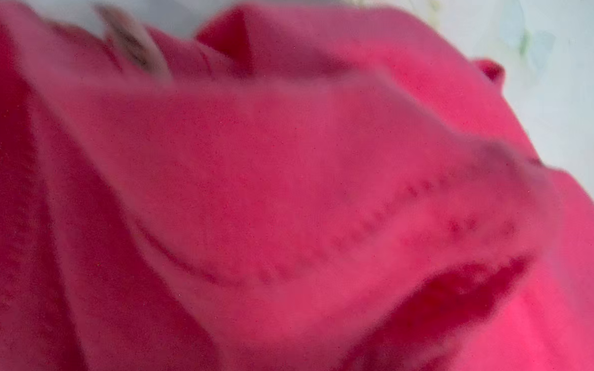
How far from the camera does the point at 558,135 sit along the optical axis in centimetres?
22.0

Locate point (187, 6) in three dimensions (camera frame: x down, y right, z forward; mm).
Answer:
(-55, -38, 122)

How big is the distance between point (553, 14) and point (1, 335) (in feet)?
0.98

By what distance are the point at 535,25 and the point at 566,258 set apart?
0.402 ft

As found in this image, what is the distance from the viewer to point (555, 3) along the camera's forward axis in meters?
0.24

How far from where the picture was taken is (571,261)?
7.23 inches

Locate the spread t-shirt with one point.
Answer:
(251, 186)

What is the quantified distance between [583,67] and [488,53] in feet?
0.28

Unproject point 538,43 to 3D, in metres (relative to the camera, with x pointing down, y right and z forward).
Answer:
(-0.070, 0.131, 0.225)

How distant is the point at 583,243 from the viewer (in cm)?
19.4

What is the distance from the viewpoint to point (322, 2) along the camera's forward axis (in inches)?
6.00

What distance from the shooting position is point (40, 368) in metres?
0.07

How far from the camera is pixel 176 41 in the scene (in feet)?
0.36

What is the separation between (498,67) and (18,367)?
233mm

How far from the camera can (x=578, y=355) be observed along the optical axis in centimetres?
16.4
